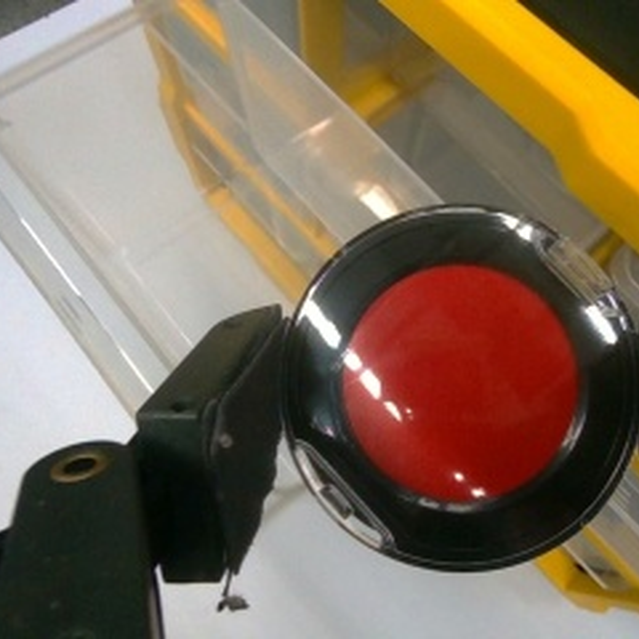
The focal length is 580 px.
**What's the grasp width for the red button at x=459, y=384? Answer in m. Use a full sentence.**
Width-wise, the red button at x=459, y=384 comes in at 0.03 m.

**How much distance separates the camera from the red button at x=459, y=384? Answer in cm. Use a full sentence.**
The range from the camera to the red button at x=459, y=384 is 9 cm.

